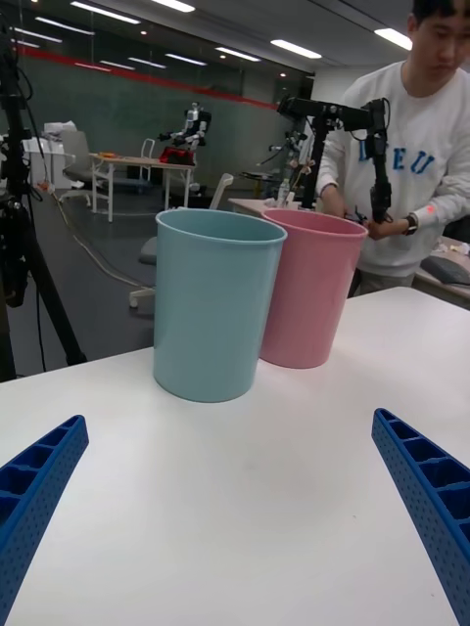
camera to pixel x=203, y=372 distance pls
approx. 43.8 cm
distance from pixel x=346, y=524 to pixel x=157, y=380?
approx. 26.0 cm
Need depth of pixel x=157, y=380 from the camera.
approx. 47.8 cm
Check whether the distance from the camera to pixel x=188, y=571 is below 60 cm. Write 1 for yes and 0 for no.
1
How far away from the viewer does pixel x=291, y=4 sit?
approx. 386.5 cm
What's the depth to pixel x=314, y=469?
approx. 39.8 cm
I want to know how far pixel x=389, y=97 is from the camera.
approx. 94.6 cm
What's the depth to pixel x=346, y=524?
approx. 35.2 cm
